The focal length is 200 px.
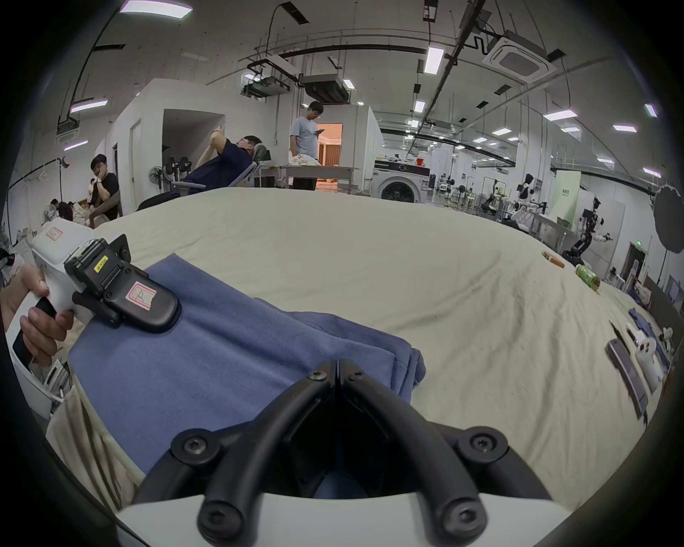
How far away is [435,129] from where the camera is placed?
6173 millimetres

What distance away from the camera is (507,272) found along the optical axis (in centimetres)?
30.7

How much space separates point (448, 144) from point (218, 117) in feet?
26.150

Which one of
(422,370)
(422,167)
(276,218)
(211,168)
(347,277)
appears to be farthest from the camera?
(422,167)

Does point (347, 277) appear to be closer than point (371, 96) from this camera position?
Yes

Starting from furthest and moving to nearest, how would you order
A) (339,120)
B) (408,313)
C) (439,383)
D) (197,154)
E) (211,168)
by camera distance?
(339,120), (197,154), (211,168), (408,313), (439,383)

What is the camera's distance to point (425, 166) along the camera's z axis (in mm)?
1831

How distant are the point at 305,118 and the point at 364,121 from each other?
459.4 centimetres

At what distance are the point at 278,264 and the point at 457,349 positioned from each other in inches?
9.42

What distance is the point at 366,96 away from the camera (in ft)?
20.026

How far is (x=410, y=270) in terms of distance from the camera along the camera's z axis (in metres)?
0.285

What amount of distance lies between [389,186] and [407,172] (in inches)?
10.01

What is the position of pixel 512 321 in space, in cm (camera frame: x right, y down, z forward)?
(20.9, 5.8, 18.7)

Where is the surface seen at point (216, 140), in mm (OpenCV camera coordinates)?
(-922, -986, 1089)

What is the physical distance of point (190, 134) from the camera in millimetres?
4045

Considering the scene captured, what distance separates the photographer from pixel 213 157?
1.288 metres

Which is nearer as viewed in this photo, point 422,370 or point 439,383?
point 439,383

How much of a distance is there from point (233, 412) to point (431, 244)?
1.399ft

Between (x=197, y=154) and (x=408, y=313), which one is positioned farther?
(x=197, y=154)

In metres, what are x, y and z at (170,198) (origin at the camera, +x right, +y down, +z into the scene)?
(-1.194, -0.526, 1.011)

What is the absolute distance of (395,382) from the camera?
0.165 meters

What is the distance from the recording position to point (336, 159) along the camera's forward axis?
6591 millimetres

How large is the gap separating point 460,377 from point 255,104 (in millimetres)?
7495
